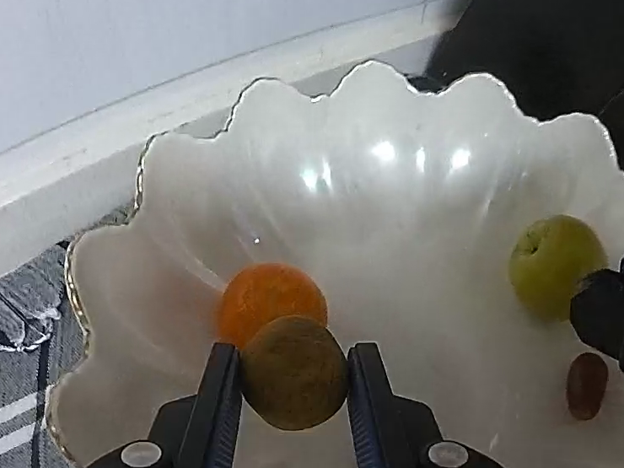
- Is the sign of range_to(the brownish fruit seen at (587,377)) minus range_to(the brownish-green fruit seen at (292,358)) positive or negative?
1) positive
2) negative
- 1) positive
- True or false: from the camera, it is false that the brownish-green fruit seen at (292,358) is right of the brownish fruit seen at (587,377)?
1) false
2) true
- 2) true
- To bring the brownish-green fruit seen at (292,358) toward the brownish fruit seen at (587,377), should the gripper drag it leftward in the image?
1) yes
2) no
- 2) no
